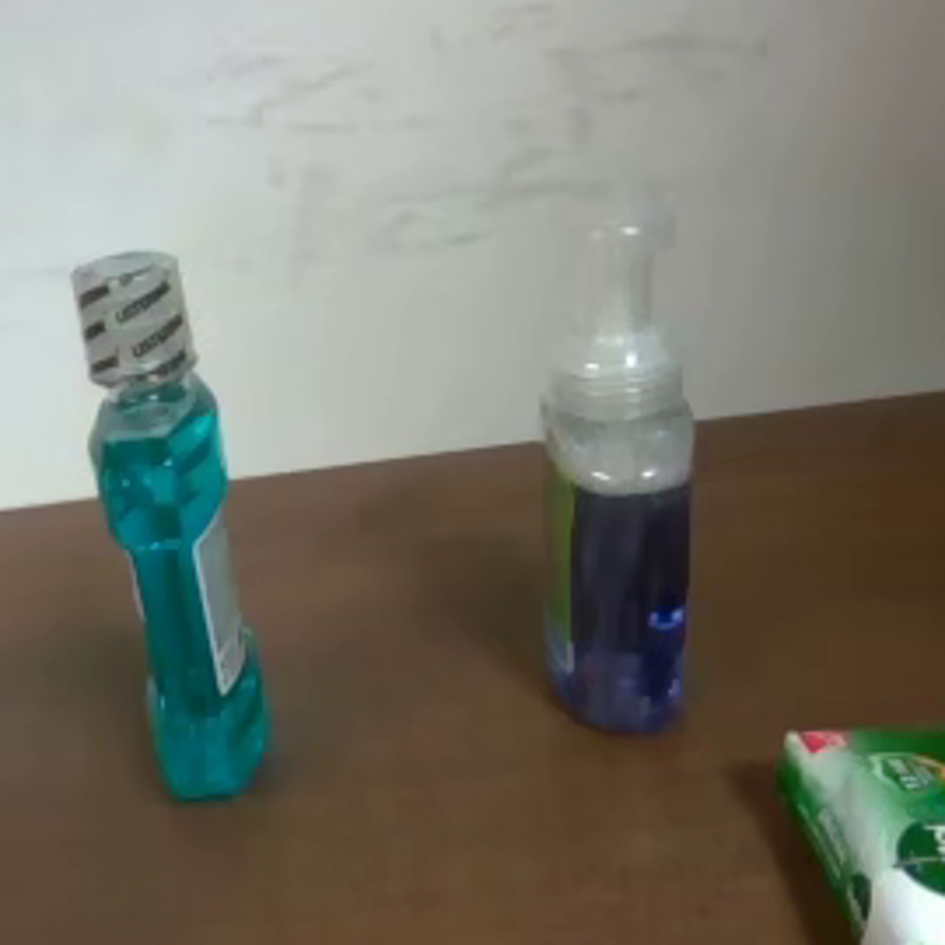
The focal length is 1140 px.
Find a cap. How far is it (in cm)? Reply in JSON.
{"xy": [127, 285], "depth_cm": 32.1}
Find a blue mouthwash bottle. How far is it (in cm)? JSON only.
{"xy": [159, 446], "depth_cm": 32.7}
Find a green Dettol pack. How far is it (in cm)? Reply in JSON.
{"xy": [936, 845], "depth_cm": 28.8}
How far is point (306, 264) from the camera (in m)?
0.57
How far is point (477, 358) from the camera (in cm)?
59.7
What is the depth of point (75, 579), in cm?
54.6
